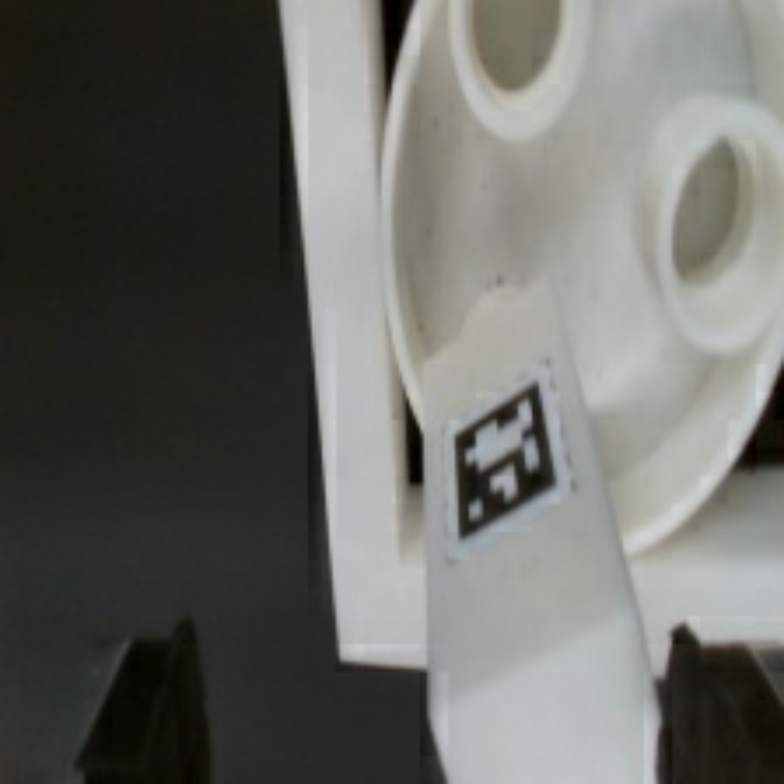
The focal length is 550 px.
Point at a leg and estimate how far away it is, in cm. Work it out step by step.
Location: (519, 526)
Endpoints: (429, 544), (617, 532)
Apparent span = sqrt((617 - 429)^2 + (544 - 532)^2) = 188 px
Physical span ≈ 3.6 cm
Distance = focal length * physical span / apparent span = 550 * 3.6 / 188 = 10.5 cm
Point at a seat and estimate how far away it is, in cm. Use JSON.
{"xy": [596, 211], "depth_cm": 15.1}
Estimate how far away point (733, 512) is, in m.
0.15
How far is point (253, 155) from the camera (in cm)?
17.0
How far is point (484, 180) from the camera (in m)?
0.15
